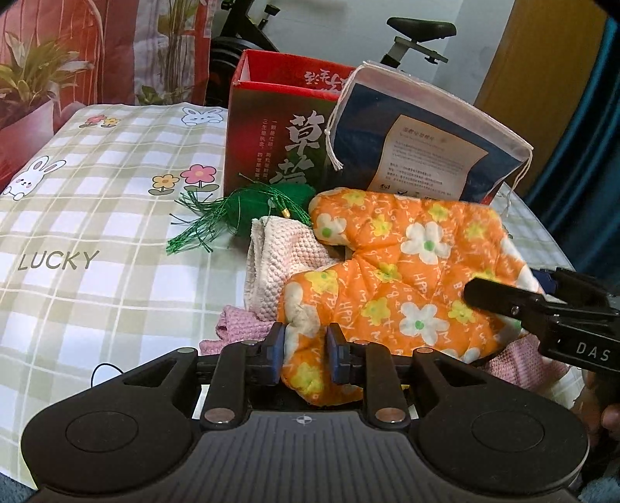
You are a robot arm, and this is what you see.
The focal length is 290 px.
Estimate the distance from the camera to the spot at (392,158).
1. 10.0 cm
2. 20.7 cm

2

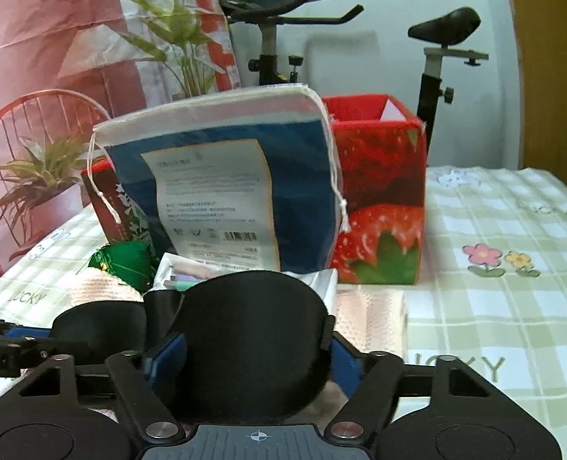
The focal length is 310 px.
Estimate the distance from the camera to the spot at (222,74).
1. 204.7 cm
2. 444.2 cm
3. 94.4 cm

3

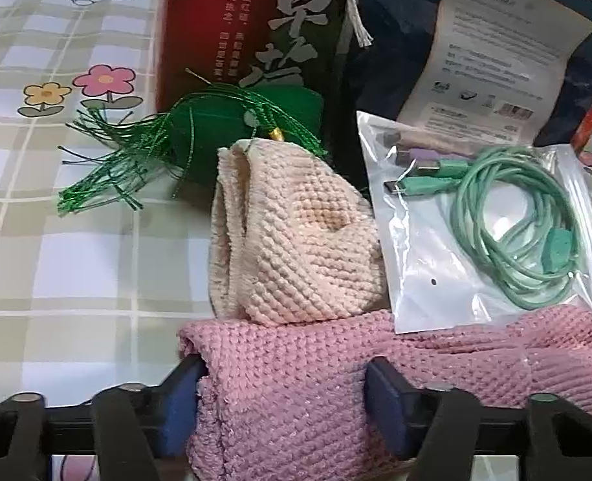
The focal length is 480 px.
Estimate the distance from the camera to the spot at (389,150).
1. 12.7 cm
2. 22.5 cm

2

